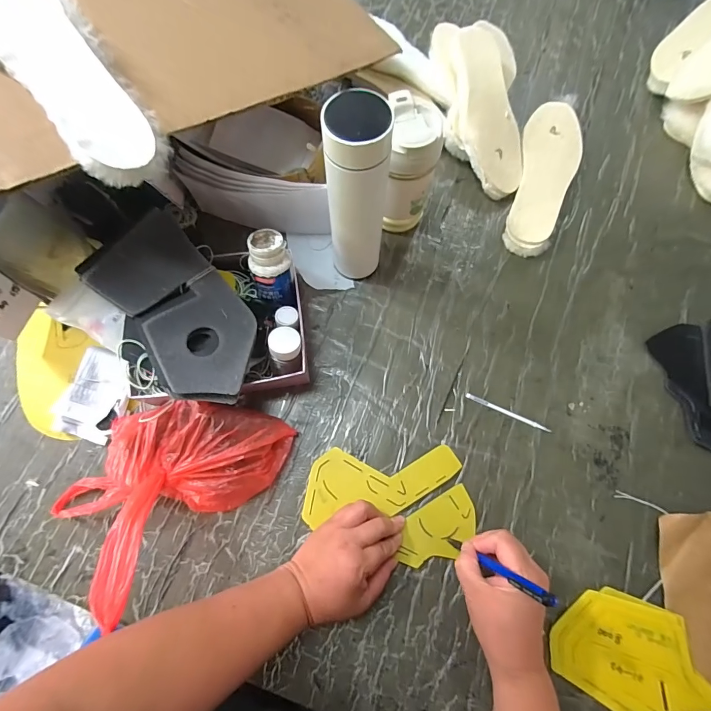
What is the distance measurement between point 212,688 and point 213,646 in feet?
0.083

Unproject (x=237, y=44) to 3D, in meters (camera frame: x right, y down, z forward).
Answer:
(-0.136, -0.360, 0.426)

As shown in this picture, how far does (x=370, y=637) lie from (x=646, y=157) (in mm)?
764

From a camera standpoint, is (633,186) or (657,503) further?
(633,186)

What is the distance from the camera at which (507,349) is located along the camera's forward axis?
492 mm

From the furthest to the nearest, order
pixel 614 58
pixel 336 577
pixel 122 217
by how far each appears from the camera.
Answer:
pixel 614 58 > pixel 122 217 > pixel 336 577

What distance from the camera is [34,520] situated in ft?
1.406

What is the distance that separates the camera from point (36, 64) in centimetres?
31.1

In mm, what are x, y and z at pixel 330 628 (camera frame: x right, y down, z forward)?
(-27, 296, 398)

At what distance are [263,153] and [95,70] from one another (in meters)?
0.205

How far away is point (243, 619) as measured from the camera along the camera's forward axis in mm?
315

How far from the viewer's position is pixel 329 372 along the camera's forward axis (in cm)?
48.6

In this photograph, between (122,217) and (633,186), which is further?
(633,186)

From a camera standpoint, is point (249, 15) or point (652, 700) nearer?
point (652, 700)

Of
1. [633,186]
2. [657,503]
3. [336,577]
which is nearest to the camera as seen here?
[336,577]

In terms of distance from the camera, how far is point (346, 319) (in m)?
0.508

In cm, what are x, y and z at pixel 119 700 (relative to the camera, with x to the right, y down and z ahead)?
(-15.1, 22.0, 23.5)

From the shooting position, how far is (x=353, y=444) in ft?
1.505

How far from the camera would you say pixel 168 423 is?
0.411 meters

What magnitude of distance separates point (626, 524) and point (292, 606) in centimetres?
38.4

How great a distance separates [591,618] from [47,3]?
2.626 ft

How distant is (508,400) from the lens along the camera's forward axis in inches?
18.54

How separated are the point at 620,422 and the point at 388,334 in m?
0.310
